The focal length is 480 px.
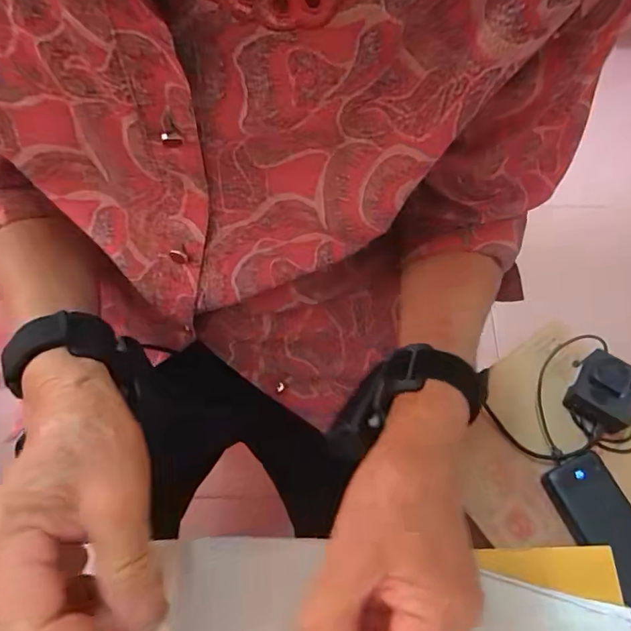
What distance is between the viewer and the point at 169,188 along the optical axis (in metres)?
0.292

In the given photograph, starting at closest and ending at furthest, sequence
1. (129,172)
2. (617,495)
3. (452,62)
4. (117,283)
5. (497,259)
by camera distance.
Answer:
(452,62) < (129,172) < (497,259) < (117,283) < (617,495)

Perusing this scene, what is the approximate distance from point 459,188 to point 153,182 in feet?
0.617

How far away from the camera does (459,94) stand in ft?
0.655

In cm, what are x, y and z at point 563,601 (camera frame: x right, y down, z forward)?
(14.3, 16.4, 26.0)

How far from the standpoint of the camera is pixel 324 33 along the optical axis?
0.638 feet

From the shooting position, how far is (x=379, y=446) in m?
0.245

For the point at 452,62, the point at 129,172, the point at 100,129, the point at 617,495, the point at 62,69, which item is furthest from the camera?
the point at 617,495

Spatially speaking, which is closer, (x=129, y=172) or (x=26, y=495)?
(x=26, y=495)

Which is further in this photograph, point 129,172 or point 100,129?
point 129,172

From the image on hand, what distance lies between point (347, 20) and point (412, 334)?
0.176 metres

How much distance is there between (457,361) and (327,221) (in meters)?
0.114

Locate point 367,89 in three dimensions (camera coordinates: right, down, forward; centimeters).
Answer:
(2.6, -10.8, 22.6)

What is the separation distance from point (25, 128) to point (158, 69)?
0.326 feet

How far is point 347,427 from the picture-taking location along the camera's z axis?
290 mm

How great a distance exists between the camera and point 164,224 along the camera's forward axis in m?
0.310

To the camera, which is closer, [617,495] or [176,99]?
[176,99]

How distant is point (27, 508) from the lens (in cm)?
21.2

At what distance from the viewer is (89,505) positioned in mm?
221

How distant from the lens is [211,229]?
311 millimetres

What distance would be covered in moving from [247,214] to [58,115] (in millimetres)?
108

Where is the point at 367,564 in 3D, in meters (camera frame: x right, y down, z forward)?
(0.024, 0.109, 0.208)

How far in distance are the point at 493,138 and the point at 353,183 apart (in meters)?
0.082
